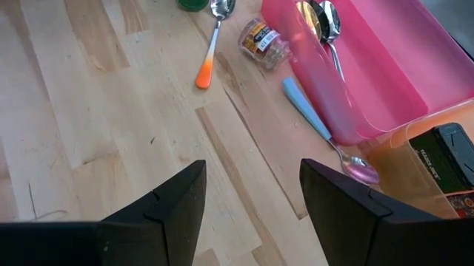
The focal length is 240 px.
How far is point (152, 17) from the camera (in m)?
0.314
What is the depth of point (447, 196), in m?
0.212
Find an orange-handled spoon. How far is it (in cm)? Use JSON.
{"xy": [221, 12], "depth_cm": 32.7}
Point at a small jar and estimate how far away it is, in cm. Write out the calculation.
Position in the image: (262, 43)
Endpoints: (244, 29), (284, 60)
Size in pixels = √((284 - 244)² + (60 - 29)²) = 51 px
Real size ≈ 6.0 cm
Distance = focal length × real size / size in pixels = 240 × 6.0 / 51 = 28.2 cm
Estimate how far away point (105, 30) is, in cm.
29.3
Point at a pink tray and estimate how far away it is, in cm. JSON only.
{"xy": [409, 67], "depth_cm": 35.8}
